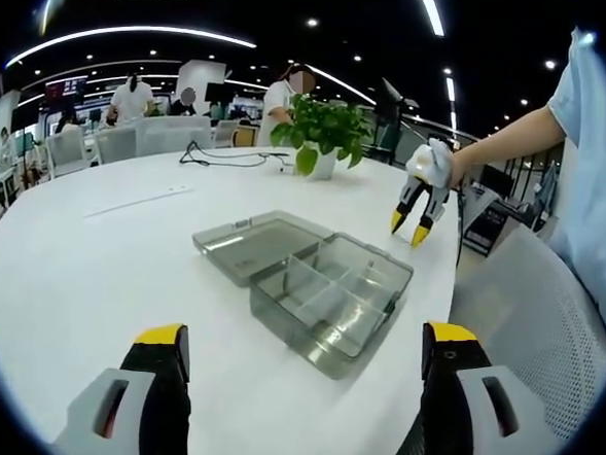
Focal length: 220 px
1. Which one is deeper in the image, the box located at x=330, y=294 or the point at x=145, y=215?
the point at x=145, y=215
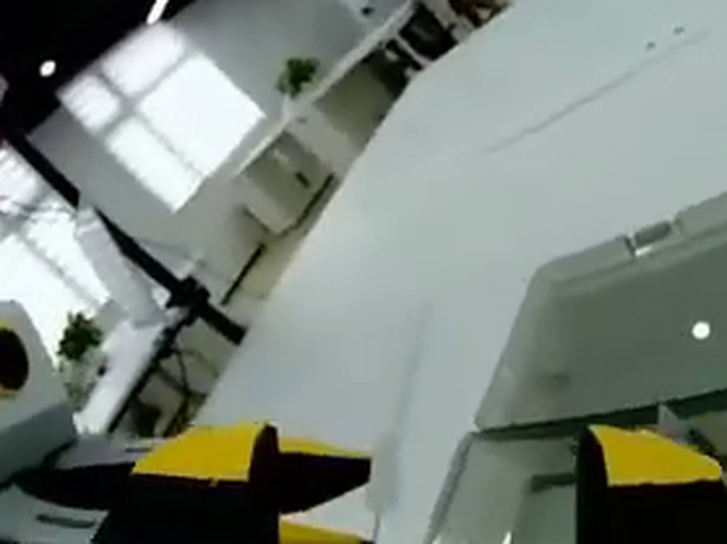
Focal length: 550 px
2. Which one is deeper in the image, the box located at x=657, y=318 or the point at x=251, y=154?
the point at x=251, y=154
